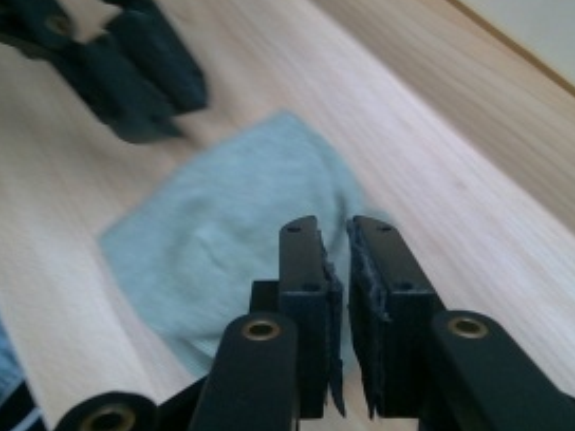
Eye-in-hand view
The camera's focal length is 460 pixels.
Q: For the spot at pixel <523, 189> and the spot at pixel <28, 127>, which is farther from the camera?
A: The farther one is the spot at pixel <28, 127>.
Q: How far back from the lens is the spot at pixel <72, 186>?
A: 18.5 centimetres from the camera.
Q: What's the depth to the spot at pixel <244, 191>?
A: Around 16.9 centimetres.
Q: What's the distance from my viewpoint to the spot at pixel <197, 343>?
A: Looks like 15.2 centimetres.
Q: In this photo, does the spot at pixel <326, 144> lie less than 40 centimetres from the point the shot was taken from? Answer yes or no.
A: yes
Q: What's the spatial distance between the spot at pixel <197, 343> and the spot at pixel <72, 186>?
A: Roughly 8.4 centimetres in a straight line.
